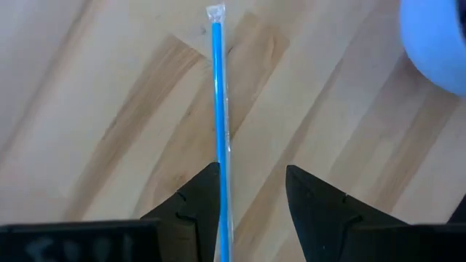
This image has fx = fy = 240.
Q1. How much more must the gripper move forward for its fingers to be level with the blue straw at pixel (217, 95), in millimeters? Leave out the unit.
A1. 89

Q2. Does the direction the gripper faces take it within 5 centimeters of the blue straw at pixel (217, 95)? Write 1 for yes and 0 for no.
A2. 1

